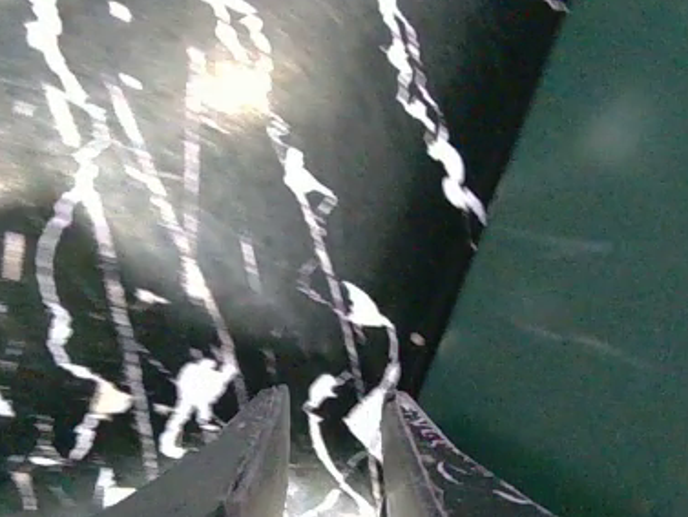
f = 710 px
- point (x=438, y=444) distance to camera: 108 mm.
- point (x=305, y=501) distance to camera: 160 mm.
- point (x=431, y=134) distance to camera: 167 mm.
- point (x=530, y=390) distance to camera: 134 mm.
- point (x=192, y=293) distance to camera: 137 mm.
